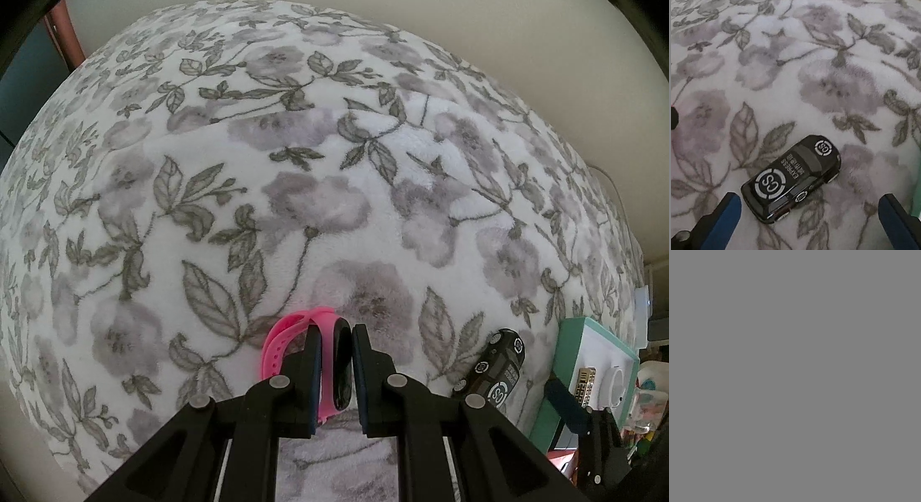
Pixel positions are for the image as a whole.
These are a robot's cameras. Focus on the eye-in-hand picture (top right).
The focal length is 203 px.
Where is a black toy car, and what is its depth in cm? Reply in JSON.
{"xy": [793, 177], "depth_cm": 11.8}
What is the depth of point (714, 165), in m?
0.149
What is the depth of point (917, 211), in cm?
10.7
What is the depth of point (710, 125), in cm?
16.4
